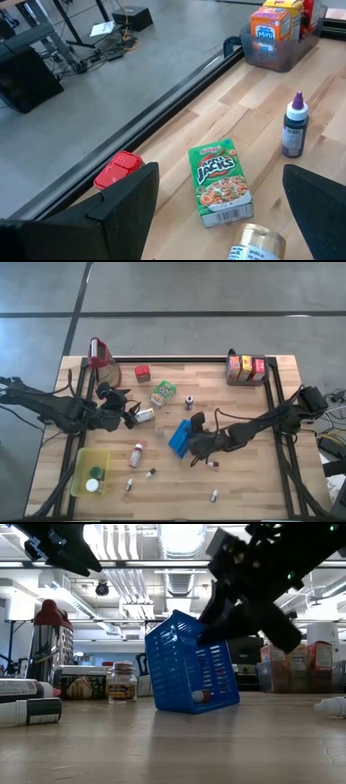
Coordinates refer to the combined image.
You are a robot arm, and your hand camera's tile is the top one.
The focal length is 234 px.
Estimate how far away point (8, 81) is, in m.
2.107
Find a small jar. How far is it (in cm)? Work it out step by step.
Location: (256, 244)
Endpoints: (239, 241), (285, 241)
Apparent span = 285 - 239 = 46 px
Real span: about 5.2 cm
Distance = focal length * real span / apparent span = 234 * 5.2 / 46 = 26.5 cm
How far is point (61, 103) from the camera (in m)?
2.344
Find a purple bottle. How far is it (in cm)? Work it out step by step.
Location: (295, 130)
Endpoints: (283, 122), (307, 126)
Apparent span = sqrt((307 - 283)^2 + (126 - 122)^2) = 24 px
Real span: about 3.3 cm
Distance = focal length * real span / apparent span = 234 * 3.3 / 24 = 32.2 cm
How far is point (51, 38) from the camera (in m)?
2.419
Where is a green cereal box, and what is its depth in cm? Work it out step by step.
Location: (219, 180)
Endpoints: (210, 142), (229, 222)
Apparent span = sqrt((229 - 210)^2 + (222 - 142)^2) = 82 px
Real span: about 12.4 cm
Distance = focal length * real span / apparent span = 234 * 12.4 / 82 = 35.4 cm
